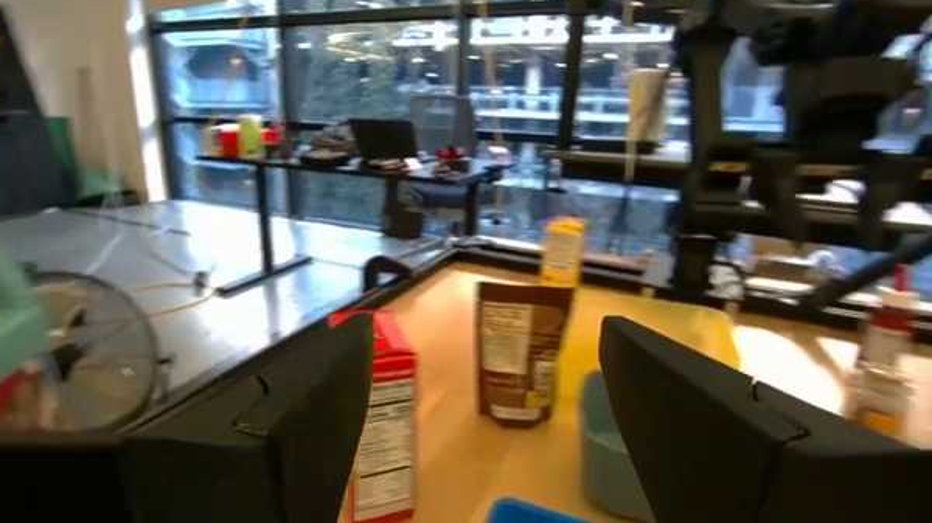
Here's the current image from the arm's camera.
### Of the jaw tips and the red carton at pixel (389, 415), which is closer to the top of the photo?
the jaw tips

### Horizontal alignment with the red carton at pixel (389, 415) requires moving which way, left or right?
left

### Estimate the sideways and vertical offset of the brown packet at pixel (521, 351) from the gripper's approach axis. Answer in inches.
right: 2.2 in and down: 6.5 in

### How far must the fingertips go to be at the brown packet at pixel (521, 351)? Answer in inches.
12.5 in

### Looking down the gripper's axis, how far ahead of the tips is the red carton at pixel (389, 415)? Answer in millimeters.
144 mm

